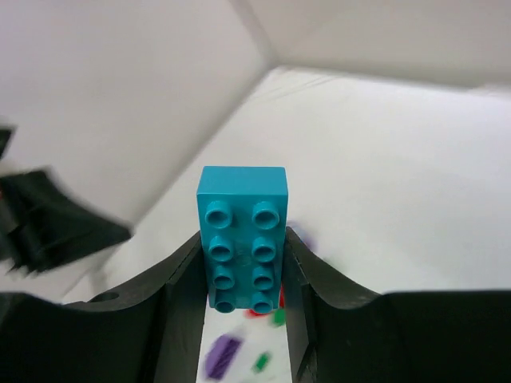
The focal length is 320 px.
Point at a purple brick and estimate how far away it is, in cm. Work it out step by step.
Location: (226, 346)
Endpoints: (210, 350), (231, 362)
Apparent size = √((231 − 210)² + (362 − 350)²) = 24 px
Physical size ≈ 3.4 cm
Depth = focal length × physical size / apparent size = 320 × 3.4 / 24 = 45.3 cm
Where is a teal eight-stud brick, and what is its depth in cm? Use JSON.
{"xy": [242, 199], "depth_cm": 10.9}
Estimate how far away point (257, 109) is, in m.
0.758
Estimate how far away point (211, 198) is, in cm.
11.0
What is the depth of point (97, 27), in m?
0.625
